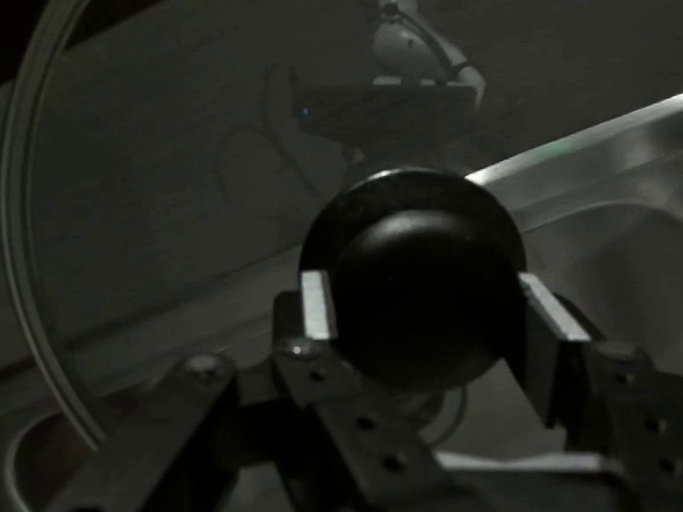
**Depth estimate for the spot at pixel <680, 128>, please.**
10.6in

**Need to know if the spot at pixel <376, 60> is further from the camera than the dark knob at <423, 320>. Answer yes or no.**
Yes

**What depth would a depth sensor at the camera report for the spot at pixel <374, 60>?**
10.4in

**How far is it from the spot at pixel <405, 144> over to the dark knob at <423, 320>?**
5.3in

**From the camera, how far is the spot at pixel <77, 354>?**
12.4in

**I'd like to know the distance between the spot at pixel <680, 128> and the spot at pixel <376, 60>.**
5.0in

